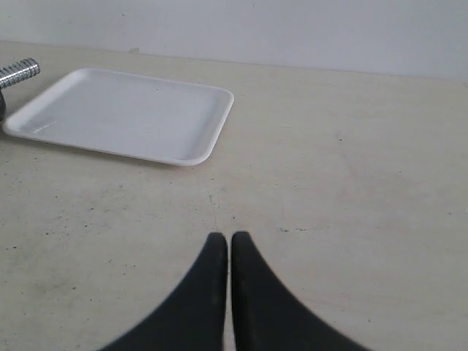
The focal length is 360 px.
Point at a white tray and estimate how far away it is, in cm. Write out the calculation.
Pixel: (142, 117)
Edge pixels: (32, 100), (220, 130)
Span in the image = sqrt((220 - 32)**2 + (130 - 100)**2) = 190 px
Real span ~ 26.2 cm
Depth = focal length * real span / span in the image = 360 * 26.2 / 190 = 49.6 cm
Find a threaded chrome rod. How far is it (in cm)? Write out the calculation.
Pixel: (23, 69)
Edge pixels: (15, 63), (21, 80)
Span in the image = sqrt((21 - 15)**2 + (80 - 63)**2) = 18 px
Real span ~ 2.3 cm
Depth = focal length * real span / span in the image = 360 * 2.3 / 18 = 46.0 cm
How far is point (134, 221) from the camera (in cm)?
33.8
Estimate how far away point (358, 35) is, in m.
0.606
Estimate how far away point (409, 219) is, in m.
0.360
